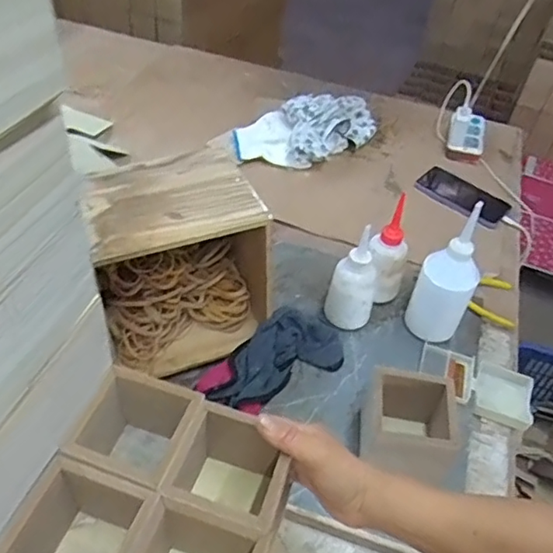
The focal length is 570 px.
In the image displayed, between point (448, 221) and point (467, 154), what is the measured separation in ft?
0.532

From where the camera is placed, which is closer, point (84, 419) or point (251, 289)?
point (84, 419)

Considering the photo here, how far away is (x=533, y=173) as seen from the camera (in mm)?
1987

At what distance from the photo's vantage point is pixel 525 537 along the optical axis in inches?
15.20

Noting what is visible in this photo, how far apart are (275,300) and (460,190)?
45.7 cm

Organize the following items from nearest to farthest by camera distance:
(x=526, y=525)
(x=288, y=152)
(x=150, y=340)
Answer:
(x=526, y=525) < (x=150, y=340) < (x=288, y=152)

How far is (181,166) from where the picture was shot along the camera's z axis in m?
0.671

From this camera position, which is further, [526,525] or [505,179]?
[505,179]

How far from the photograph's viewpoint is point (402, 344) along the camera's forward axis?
773 millimetres

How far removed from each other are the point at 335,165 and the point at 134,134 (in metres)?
0.378

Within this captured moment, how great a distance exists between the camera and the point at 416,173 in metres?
1.064

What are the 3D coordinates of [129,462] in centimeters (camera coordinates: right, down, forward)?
(-13.8, 17.5, 53.4)

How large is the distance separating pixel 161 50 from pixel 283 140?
0.481 metres

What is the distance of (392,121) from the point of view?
44.94 inches

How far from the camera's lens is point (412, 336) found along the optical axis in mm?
777

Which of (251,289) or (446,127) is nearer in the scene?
(251,289)

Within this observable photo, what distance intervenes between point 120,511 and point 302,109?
750mm

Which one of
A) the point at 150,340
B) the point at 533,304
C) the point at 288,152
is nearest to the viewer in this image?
the point at 150,340

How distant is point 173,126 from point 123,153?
11.8 centimetres

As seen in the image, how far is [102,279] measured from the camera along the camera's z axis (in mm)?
687

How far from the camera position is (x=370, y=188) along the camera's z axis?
104.4 centimetres

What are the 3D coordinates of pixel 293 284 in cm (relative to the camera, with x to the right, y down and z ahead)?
(2.4, 1.2, 82.4)

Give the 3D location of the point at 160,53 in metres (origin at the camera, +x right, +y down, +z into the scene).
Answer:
(-0.266, -0.510, 1.303)
